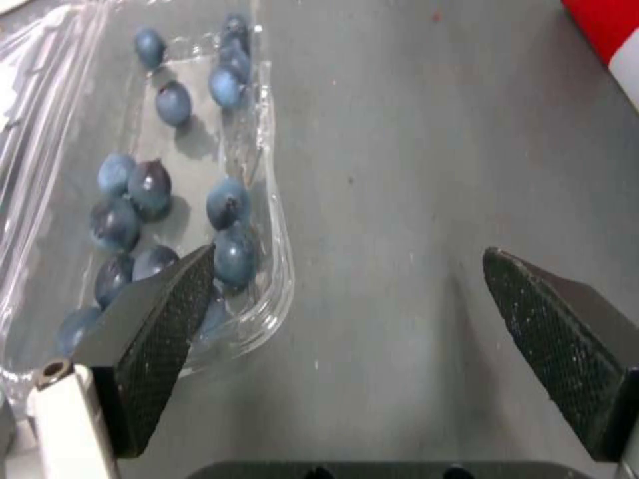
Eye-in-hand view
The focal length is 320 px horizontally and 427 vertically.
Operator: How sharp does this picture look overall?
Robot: Slightly soft and grainy
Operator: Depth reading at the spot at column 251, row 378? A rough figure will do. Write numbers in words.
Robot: five inches
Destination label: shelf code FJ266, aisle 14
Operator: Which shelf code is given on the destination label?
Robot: The shelf code is FJ266.
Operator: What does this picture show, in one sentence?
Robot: It shows a robot gripper's dark fingers over a grey surface, next to a clear plastic container of blueberries.
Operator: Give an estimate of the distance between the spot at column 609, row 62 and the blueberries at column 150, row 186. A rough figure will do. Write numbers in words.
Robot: eleven inches
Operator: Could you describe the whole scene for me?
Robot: A clear plastic container holding some dark blue, round berries sits on a grey surface at the left. Two dark, textured gripper fingers reach in from the lower left and the right, with a dark gripper part along the bottom edge. Part of a red and white object shows in the top right corner.
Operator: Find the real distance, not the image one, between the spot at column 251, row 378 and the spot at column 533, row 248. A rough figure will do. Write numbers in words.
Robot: five inches
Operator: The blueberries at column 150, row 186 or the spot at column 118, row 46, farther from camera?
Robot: the spot at column 118, row 46
